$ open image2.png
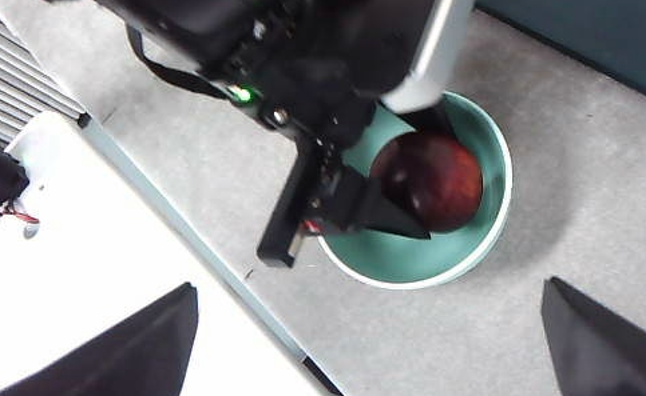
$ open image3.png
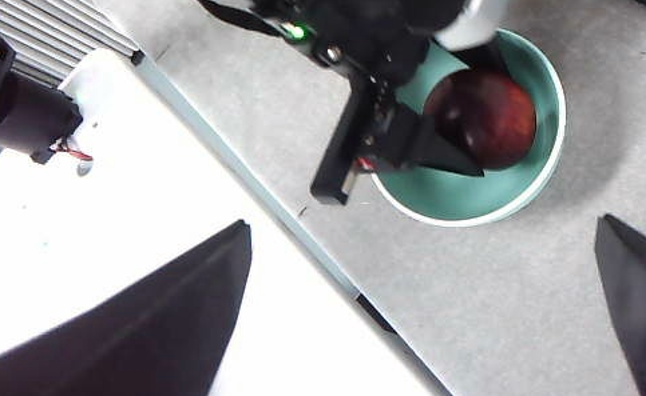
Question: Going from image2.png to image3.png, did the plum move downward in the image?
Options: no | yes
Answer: no

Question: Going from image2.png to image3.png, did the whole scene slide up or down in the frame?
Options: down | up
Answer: up

